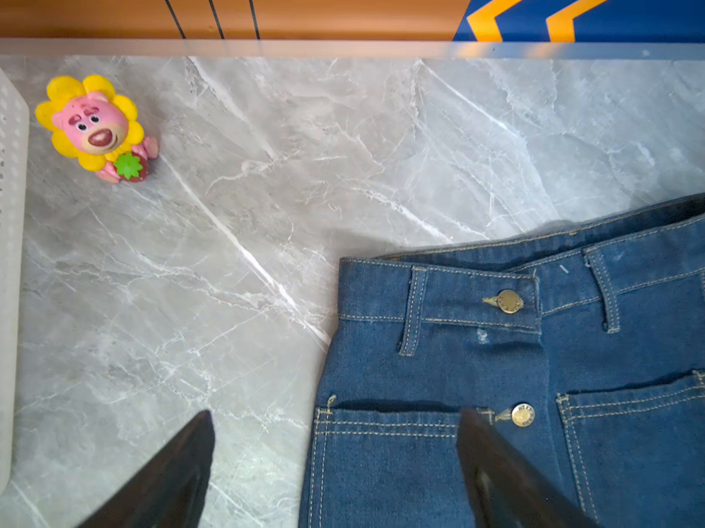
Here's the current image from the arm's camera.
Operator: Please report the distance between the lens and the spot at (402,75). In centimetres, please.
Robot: 27.7 cm
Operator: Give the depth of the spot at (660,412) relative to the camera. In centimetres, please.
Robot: 24.1 cm
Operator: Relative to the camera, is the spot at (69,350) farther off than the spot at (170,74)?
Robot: no
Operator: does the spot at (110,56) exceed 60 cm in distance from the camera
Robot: no
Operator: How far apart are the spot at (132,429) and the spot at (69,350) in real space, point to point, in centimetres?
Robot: 7.1 cm
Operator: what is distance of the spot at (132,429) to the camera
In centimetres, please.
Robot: 20.3 cm
